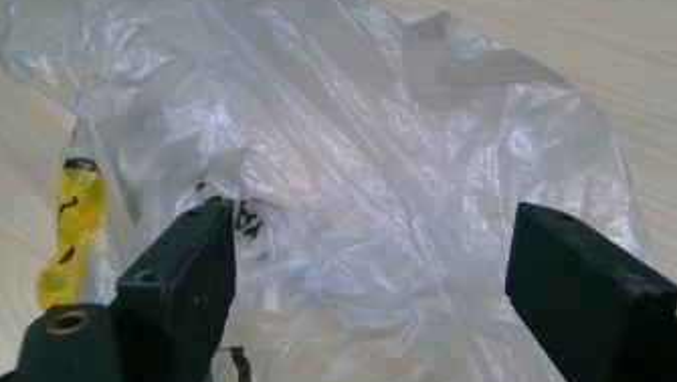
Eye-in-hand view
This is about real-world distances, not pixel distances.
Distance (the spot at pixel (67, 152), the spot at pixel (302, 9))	5.6 inches
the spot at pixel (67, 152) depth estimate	8.9 inches
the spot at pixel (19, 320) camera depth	7.9 inches
